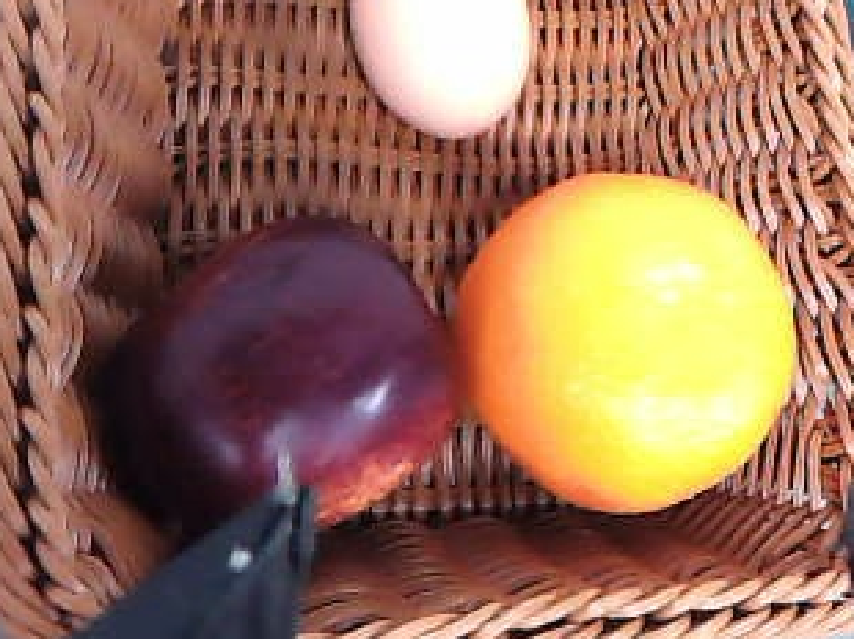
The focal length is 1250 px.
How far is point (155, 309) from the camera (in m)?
0.25
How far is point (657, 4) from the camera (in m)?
0.36
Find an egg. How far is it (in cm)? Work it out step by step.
Location: (436, 1)
Opposite edges: (351, 22), (530, 22)
Apparent size = 530 - 351 = 179 px
Actual size ~ 4.3 cm
Depth = focal length * actual size / apparent size = 1250 * 4.3 / 179 = 30.0 cm
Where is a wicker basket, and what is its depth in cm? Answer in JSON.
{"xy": [180, 95], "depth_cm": 30.5}
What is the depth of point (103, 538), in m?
0.23
